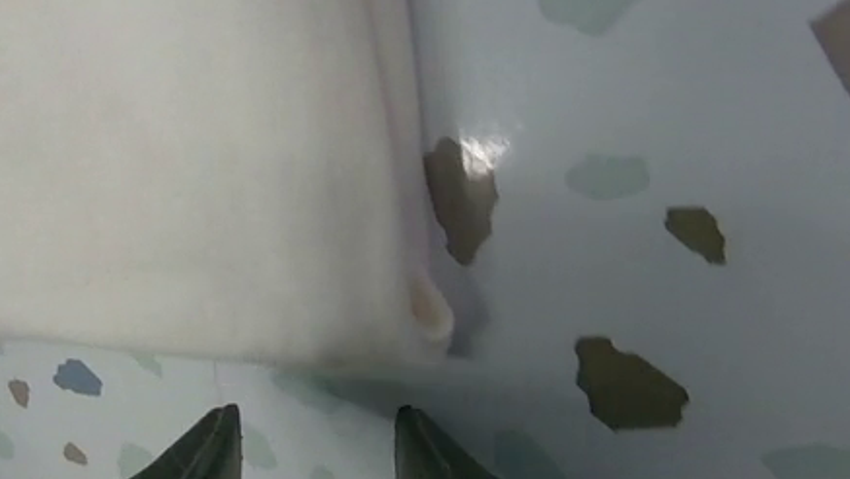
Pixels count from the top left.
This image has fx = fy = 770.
**Question:** Before grasping the white cloth at pixel (59, 98), does the gripper need to go left? (yes/no)
**Answer:** Yes.

**Question:** How deep is the white cloth at pixel (59, 98) relative to the fingertips, in the gripper's pointing direction? Answer in a sentence.
**Answer:** In the gripper's forward direction, the gap from the tips to the white cloth at pixel (59, 98) measures 0.035 m.

